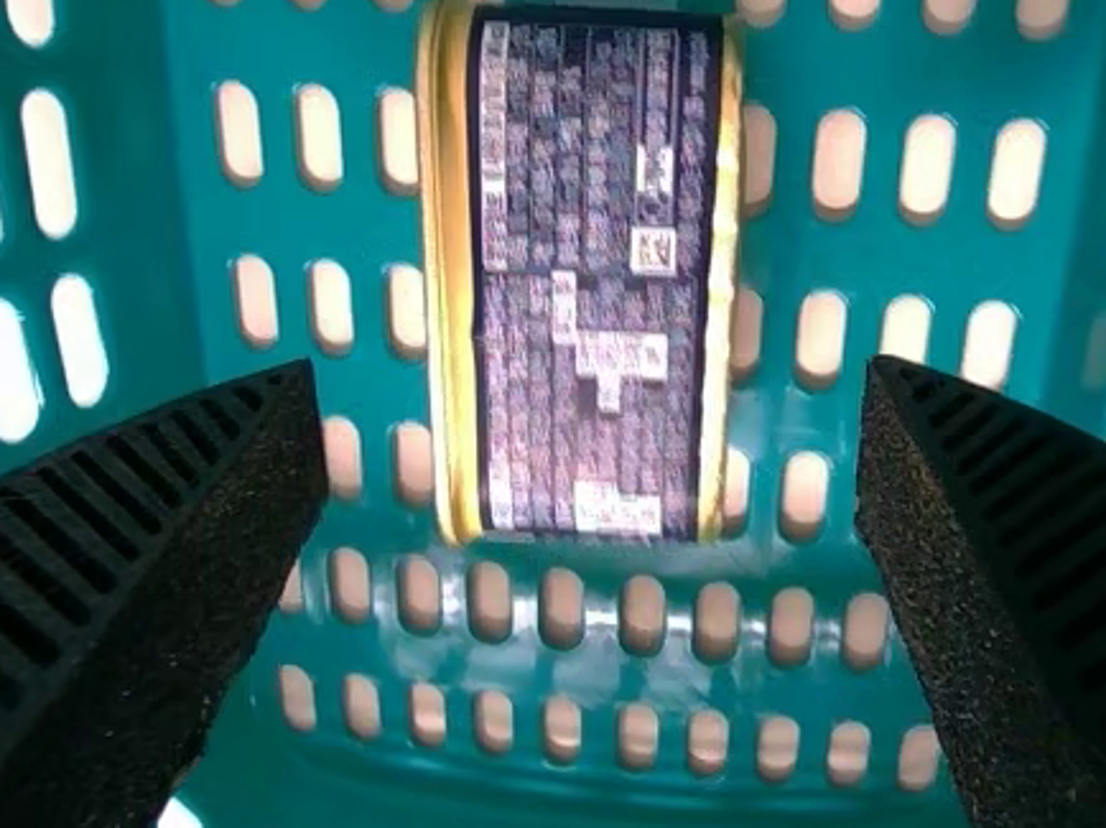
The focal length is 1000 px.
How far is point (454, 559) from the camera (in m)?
0.243
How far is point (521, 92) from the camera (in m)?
0.152
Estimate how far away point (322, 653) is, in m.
0.257
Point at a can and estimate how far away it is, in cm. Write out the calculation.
Position in the image: (600, 268)
Edge pixels: (578, 8), (578, 536)
Size in the image = 536 - 8 = 528 px
Actual size ~ 8.9 cm
Depth = focal length * actual size / size in the image = 1000 * 8.9 / 528 = 16.9 cm
